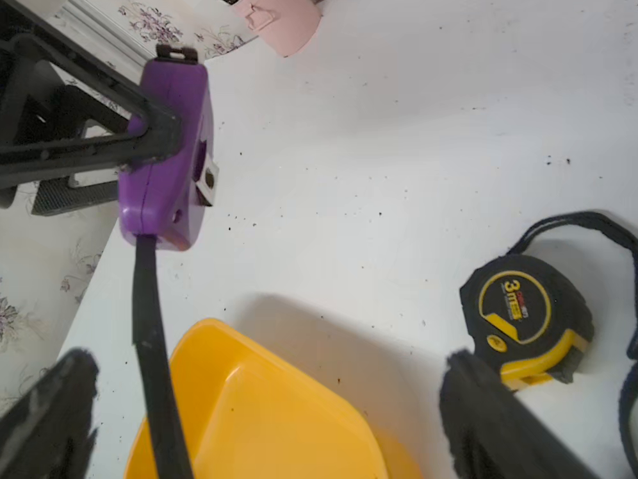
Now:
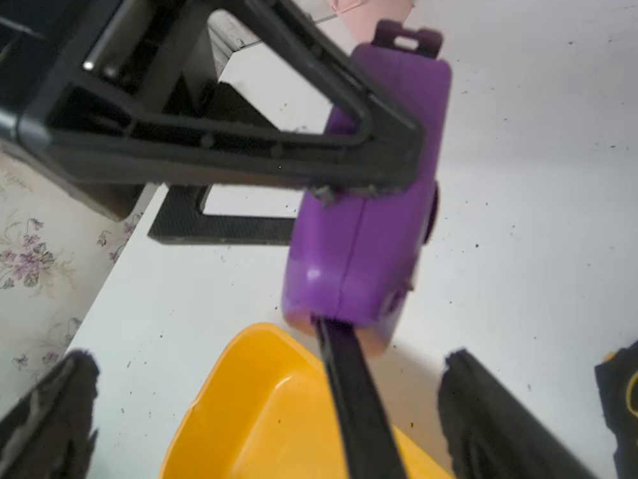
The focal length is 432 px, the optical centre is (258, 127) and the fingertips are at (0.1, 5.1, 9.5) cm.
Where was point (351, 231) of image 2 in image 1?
[145, 182]
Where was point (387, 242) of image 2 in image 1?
[166, 182]
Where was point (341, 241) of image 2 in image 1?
[139, 189]
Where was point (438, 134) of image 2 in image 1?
[195, 119]
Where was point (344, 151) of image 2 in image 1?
[134, 141]
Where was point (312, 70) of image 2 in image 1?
[108, 94]
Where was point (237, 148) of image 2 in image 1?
[65, 154]
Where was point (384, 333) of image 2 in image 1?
[176, 233]
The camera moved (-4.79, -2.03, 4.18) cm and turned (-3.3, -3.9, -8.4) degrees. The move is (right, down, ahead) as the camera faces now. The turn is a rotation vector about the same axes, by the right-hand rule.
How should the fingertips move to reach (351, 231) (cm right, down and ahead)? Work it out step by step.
Same point in image 1: (145, 182)
Lens distortion: small
Corrected for the turn = (145, 182) rotated by (3.3, 3.9, 8.4) degrees = (171, 142)
Shift in x = 171 − 351 = -180 px
Pixels from centre = 171 − 258 = -87 px
Depth = (focal length × move right − pixels from centre × move ahead) / shift = (432 × (-4.79) − (-87) × 4.18) / (-180) = (-2069.28 − (-363.66)) / (-180) = -1705.62 / (-180) = 9.5 cm
Right of the camera ≈ 2.0 cm
Down from the camera ≈ 2.1 cm
From the fingertips = (right, down, depth) − fingertips = (2.0, 2.1, 9.5) − (0.1, 5.1, 9.5) = (1.9, -3.0, 0.0) cm
Between the fingers? no
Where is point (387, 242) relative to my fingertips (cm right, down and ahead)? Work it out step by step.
Same point in image 1: (166, 182)
Lens distortion: small
Corrected for the turn = (166, 182) rotated by (3.3, 3.9, 8.4) degrees = (192, 145)
Shift in x = 192 − 387 = -195 px
Pixels from centre = 192 − 258 = -66 px
Depth = (focal length × move right − pixels from centre × move ahead) / shift = (432 × (-4.79) − (-66) × 4.18) / (-195) = (-2069.28 − (-275.88)) / (-195) = -1793.4 / (-195) = 9.2 cm
Right of the camera = (x − centre x) × depth / focal length = (387 − 258) × 9.2 / 432 = 2.7 cm
Down from the camera = (y − centre y) × depth / focal length = (242 − 127) × 9.2 / 432 = 2.4 cm
From the fingertips = (right, down, depth) − fingertips = (2.7, 2.4, 9.2) − (0.1, 5.1, 9.5) = (2.6, -2.7, -0.3) cm
Between the fingers? no
